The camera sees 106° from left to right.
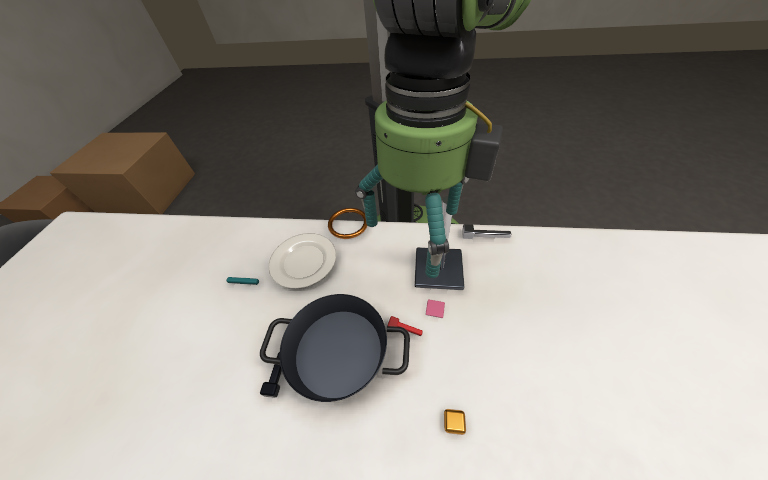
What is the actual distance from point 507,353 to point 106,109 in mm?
3892

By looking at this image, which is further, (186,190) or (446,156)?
(186,190)

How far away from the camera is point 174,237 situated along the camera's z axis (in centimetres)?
73.8

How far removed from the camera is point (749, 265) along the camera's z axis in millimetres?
582

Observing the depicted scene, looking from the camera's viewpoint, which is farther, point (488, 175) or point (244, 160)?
point (244, 160)

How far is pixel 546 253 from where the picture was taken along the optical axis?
632mm

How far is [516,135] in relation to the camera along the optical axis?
2.291 m

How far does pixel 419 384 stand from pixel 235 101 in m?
3.434

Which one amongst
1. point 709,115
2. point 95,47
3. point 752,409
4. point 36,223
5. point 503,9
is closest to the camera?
point 503,9

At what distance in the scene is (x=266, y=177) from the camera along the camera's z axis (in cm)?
215.9

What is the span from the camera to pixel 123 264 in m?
0.692

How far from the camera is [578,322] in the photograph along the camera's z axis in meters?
0.532

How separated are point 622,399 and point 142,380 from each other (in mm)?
801

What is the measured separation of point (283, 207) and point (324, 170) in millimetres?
440

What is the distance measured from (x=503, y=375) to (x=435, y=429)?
0.142m

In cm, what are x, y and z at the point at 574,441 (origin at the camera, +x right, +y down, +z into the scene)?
(27.6, 29.2, 42.2)

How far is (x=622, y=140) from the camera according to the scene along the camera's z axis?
2.158 metres

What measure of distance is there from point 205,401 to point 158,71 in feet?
13.704

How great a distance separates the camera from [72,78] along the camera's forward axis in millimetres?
2480

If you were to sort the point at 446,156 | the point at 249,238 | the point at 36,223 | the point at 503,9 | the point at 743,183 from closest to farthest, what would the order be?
the point at 446,156, the point at 503,9, the point at 249,238, the point at 36,223, the point at 743,183

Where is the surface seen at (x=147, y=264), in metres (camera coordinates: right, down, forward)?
(-0.557, 0.058, 0.687)

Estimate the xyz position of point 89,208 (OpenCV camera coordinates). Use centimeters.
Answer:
(-202.6, -21.7, 200.5)

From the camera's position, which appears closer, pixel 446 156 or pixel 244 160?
pixel 446 156
